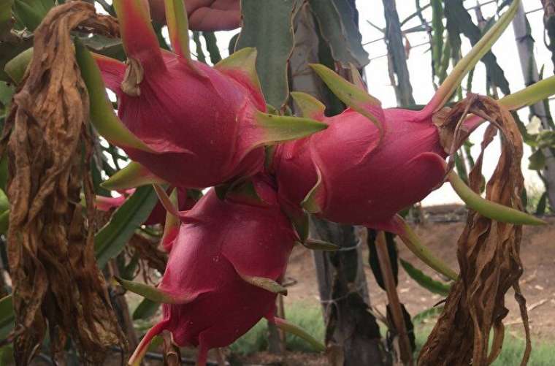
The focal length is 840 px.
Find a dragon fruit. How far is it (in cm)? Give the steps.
Position in the image: (363, 166)
Opposite edges: (278, 183), (443, 152)
Size in the image = √((443 - 278)² + (183 - 152)²) = 168 px
True size ≈ 11.0 cm
Distance = focal length · true size / size in the image = 840 · 11.0 / 168 = 55.0 cm
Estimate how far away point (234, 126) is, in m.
0.529
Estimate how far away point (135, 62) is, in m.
0.503
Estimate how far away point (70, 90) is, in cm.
47.4
